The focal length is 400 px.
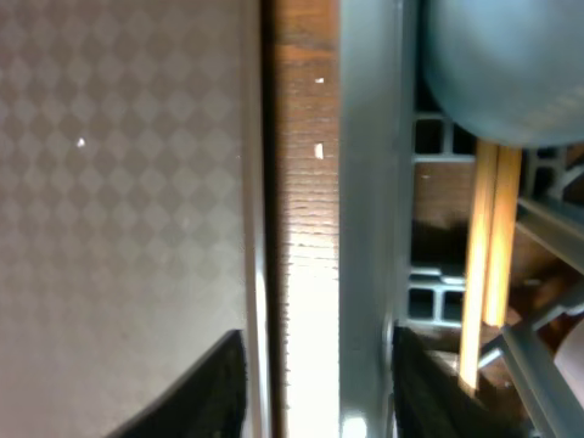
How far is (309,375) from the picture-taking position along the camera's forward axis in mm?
196

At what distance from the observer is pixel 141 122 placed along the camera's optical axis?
19.0 cm

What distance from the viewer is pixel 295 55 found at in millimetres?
164

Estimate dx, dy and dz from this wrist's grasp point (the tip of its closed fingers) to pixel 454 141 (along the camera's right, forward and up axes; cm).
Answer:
(5.5, 4.6, 6.3)

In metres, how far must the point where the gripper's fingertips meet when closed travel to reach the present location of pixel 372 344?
0.02

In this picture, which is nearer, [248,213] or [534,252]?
[534,252]

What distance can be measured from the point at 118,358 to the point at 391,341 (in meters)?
0.19

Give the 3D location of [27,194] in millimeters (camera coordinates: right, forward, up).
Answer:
(-142, 217, 13)

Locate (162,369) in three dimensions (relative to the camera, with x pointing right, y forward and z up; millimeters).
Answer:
(-71, 219, -82)

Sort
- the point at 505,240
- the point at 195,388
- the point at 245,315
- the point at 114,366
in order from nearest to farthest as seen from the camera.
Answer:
the point at 195,388, the point at 505,240, the point at 245,315, the point at 114,366

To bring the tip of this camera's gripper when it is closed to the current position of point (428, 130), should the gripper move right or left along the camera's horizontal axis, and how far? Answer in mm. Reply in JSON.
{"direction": "right", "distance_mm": 46}

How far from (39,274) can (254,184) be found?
14.2 cm

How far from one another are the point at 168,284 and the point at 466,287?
0.466 feet

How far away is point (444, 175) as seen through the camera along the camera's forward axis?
156 millimetres

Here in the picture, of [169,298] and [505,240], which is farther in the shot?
[169,298]

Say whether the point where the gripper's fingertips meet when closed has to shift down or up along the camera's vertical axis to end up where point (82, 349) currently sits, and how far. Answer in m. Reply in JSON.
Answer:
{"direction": "down", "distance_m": 0.041}

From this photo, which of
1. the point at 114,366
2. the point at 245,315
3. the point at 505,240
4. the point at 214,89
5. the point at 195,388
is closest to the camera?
the point at 195,388

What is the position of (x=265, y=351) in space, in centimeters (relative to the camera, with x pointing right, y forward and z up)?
(-1.3, 19.6, -6.5)

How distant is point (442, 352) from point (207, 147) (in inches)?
5.48

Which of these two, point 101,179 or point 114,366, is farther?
point 114,366

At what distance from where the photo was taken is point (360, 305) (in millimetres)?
79

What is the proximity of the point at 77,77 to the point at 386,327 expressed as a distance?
0.625 ft

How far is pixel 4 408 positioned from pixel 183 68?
0.24 metres

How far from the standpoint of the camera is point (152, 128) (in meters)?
0.19

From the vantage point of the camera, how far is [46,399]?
0.25 meters

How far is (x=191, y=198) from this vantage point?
7.51 inches

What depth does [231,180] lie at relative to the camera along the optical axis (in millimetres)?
183
